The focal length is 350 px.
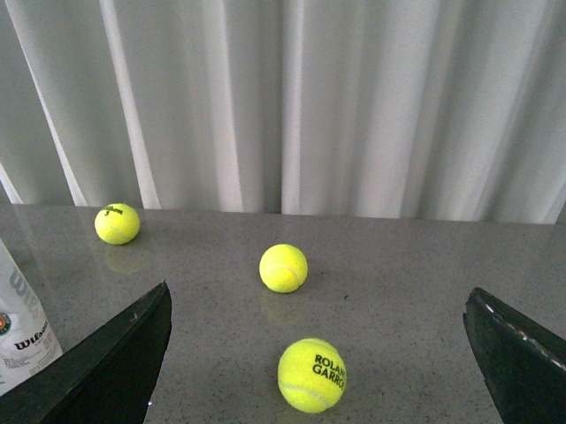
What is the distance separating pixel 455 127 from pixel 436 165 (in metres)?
0.081

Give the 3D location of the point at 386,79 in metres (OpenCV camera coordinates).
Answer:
(0.167, -0.223, 0.569)

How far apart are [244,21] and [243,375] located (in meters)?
0.490

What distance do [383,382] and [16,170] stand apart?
749 millimetres

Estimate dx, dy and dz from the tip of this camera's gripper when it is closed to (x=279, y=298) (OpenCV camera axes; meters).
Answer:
(-0.014, 0.092, 0.394)

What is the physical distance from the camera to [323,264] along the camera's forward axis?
56.5cm

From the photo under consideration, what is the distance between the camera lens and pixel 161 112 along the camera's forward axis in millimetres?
620

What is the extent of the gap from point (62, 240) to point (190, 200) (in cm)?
24.3

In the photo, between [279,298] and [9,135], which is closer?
[279,298]

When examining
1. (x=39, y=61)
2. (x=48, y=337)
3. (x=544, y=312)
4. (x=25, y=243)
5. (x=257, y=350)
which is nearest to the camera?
(x=48, y=337)

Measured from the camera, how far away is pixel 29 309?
1.020 ft

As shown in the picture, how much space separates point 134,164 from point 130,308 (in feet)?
2.189

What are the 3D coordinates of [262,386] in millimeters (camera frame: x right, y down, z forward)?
(-23, 182, 374)

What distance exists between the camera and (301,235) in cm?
64.4

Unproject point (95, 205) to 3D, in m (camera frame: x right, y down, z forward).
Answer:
(-0.391, -0.023, 0.727)

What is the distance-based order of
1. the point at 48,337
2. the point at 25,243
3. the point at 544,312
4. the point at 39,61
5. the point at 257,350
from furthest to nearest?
the point at 25,243 → the point at 39,61 → the point at 544,312 → the point at 257,350 → the point at 48,337

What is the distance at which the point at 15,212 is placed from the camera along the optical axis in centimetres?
69.6

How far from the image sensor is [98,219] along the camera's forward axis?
57.6 cm

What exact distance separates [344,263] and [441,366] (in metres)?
0.210

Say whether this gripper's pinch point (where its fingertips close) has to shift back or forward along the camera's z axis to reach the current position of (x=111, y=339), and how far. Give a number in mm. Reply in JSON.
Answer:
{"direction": "back", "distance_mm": 27}

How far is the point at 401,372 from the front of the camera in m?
0.394

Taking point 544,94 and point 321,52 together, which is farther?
point 544,94

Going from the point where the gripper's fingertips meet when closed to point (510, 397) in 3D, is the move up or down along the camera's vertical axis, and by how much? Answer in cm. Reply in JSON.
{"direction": "down", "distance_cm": 2.0}

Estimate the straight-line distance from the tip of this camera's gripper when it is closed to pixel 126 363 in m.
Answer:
0.049

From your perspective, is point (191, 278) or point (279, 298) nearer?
point (279, 298)

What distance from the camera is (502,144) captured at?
0.615 metres

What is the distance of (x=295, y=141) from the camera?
0.614m
